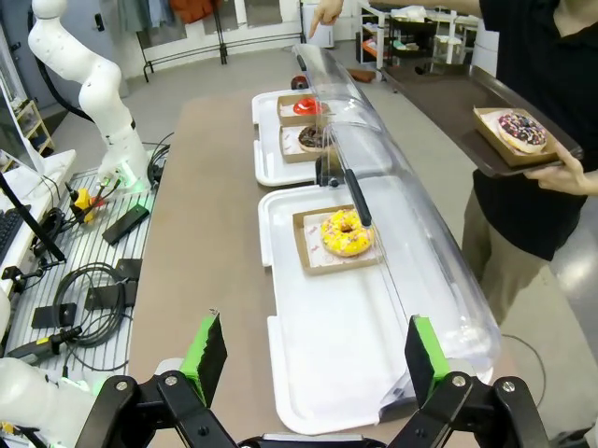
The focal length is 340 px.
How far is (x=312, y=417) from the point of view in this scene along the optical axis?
1.319ft

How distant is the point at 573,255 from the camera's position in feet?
5.03

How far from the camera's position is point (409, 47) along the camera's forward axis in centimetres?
275.3

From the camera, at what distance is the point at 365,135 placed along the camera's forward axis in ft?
1.76

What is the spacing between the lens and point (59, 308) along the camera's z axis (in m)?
0.69

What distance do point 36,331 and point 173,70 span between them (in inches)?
154.39

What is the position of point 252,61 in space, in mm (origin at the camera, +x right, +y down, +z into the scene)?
(-545, -1989, 3567)

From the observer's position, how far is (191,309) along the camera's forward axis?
54.1 cm

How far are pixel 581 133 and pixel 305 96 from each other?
76.0 centimetres

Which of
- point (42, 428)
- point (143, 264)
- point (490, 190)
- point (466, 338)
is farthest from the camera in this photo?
point (490, 190)

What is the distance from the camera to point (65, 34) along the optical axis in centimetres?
65.1

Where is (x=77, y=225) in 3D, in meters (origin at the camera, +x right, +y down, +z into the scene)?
(-0.713, -0.023, 0.925)

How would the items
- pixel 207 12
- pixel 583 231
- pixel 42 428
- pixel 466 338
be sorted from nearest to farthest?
pixel 466 338, pixel 42 428, pixel 583 231, pixel 207 12

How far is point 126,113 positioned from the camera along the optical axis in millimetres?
888

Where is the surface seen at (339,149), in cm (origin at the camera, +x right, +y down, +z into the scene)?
(5.9, -12.4, 49.4)

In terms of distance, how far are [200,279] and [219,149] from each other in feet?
1.33

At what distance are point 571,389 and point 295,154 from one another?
1.56 m

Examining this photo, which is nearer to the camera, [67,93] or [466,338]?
[466,338]

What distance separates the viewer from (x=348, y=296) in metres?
0.53

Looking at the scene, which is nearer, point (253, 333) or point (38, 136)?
point (253, 333)

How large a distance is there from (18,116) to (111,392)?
3.57m

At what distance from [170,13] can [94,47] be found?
94.9 cm

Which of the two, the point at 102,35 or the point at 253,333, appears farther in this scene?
the point at 102,35
